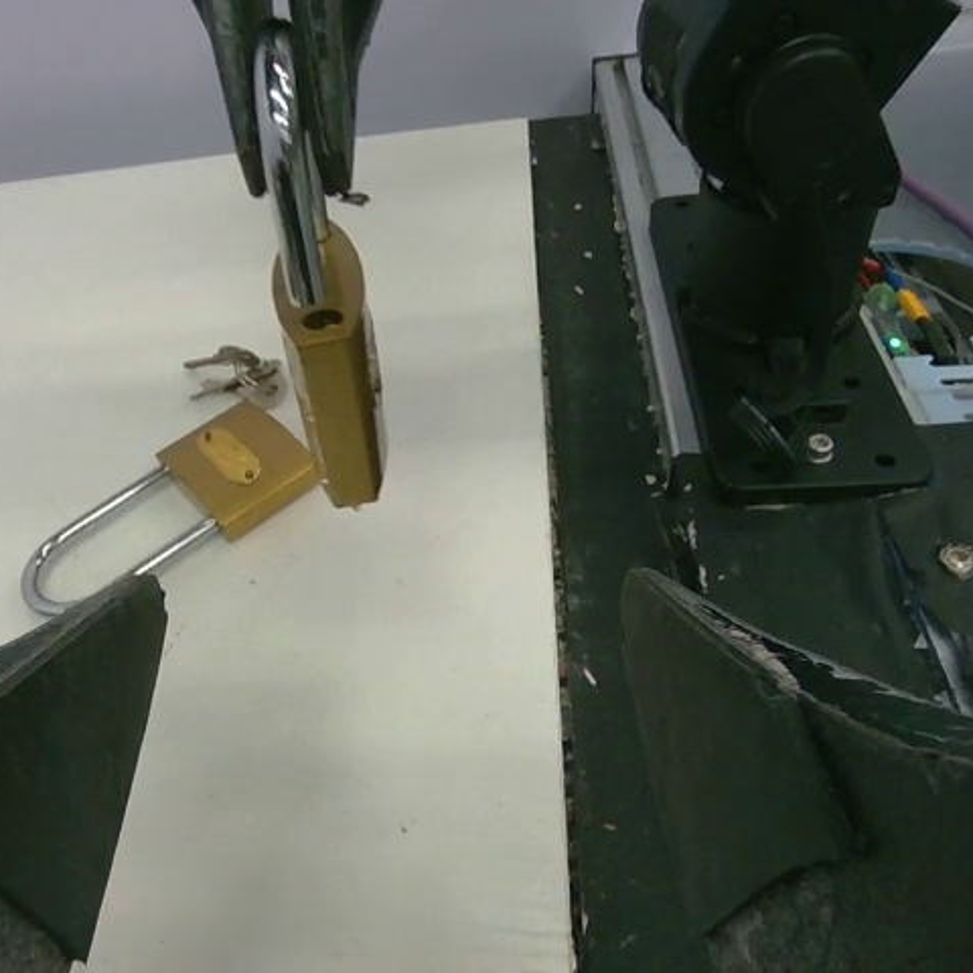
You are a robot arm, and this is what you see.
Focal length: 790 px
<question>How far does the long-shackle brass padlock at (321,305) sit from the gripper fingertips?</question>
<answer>0.053 m</answer>
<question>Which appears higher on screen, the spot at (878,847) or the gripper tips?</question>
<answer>the gripper tips</answer>
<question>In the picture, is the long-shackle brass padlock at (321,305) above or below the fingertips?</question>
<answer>above</answer>
